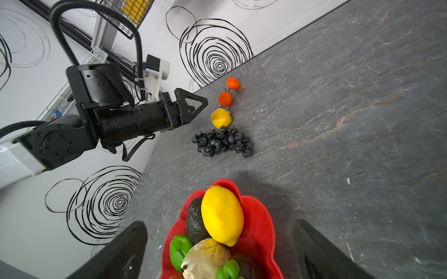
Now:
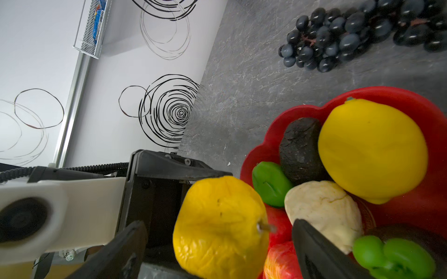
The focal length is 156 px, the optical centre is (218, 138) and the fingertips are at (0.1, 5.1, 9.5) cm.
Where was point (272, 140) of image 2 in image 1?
[184, 216]
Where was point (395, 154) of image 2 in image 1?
[225, 213]
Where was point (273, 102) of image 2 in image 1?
[192, 187]
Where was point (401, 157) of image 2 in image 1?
[228, 214]
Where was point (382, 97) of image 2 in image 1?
[224, 184]
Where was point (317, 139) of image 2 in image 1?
[200, 210]
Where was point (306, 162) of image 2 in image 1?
[197, 227]
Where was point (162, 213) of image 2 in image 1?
out of view
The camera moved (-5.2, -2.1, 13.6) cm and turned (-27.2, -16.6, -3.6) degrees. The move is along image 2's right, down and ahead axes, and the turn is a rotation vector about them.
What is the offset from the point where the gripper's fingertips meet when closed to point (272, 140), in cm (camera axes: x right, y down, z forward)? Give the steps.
Same point in image 1: (184, 216)
Lens distortion: small
Corrected for the turn = (184, 216) rotated by (27.2, 16.6, 3.6) degrees = (230, 135)
Disparity in x = 230 - 272 = -42 px
Pixels from centre = 230 - 218 = 12 px
Depth = (focal length * move right - pixels from centre * move ahead) / disparity = (156 * (-5.2) - 12 * 13.6) / (-42) = (-811.2 - 163.2) / (-42) = -974.4 / (-42) = 23.2 cm
Right of the camera = (x - centre x) * depth / focal length = (272 - 218) * 23.2 / 156 = 8.0 cm
Down from the camera = (y - centre y) * depth / focal length = (140 - 138) * 23.2 / 156 = 0.3 cm
Offset = (right, down, depth) - fingertips = (8.0, 0.3, 23.2) - (0.1, 5.1, 9.5) = (7.9, -4.8, 13.7) cm
Between the fingers? no
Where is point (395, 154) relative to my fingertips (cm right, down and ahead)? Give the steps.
Same point in image 1: (225, 213)
Lens distortion: small
Corrected for the turn = (225, 213) rotated by (27.2, 16.6, 3.6) degrees = (268, 137)
Disparity in x = 268 - 395 = -127 px
Pixels from centre = 268 - 218 = 50 px
Depth = (focal length * move right - pixels from centre * move ahead) / disparity = (156 * (-5.2) - 50 * 13.6) / (-127) = (-811.2 - 680) / (-127) = -1491.2 / (-127) = 11.7 cm
Right of the camera = (x - centre x) * depth / focal length = (395 - 218) * 11.7 / 156 = 13.3 cm
Down from the camera = (y - centre y) * depth / focal length = (154 - 138) * 11.7 / 156 = 1.2 cm
Offset = (right, down, depth) - fingertips = (13.3, 1.2, 11.7) - (0.1, 5.1, 9.5) = (13.2, -3.9, 2.2) cm
Between the fingers? no
